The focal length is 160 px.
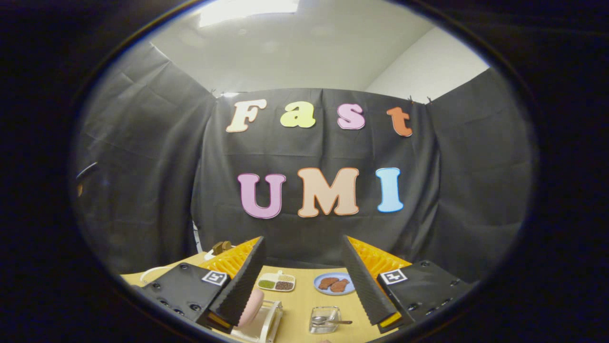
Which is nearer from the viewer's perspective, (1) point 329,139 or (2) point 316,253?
(2) point 316,253

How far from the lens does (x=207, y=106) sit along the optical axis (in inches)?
36.77

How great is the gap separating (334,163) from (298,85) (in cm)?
205.7

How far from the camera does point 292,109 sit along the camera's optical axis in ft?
3.330

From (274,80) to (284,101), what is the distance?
1.467m

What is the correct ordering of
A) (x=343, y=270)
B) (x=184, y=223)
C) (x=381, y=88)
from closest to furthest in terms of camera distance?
(x=343, y=270) < (x=184, y=223) < (x=381, y=88)

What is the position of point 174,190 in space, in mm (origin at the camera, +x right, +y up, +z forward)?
(-854, -93, 723)

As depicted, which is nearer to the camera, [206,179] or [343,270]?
[343,270]

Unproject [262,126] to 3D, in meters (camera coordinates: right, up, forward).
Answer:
(-0.311, 0.403, 0.991)

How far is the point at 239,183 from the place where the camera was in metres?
0.921

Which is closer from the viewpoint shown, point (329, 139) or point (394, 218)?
point (394, 218)

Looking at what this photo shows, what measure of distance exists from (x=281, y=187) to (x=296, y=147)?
29.3 cm

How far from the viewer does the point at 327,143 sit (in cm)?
95.3

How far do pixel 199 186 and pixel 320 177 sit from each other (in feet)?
2.733

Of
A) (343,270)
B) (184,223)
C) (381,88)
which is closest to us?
(343,270)

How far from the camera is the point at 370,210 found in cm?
84.0

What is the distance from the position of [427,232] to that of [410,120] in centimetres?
94.1

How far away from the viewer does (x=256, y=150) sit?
95.5cm

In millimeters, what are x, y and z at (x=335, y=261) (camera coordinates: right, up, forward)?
(164, -572, 795)

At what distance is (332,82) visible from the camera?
2.090 m

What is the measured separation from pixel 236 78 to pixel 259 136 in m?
1.832

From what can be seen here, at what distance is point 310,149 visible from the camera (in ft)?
3.080

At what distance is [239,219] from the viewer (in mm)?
870
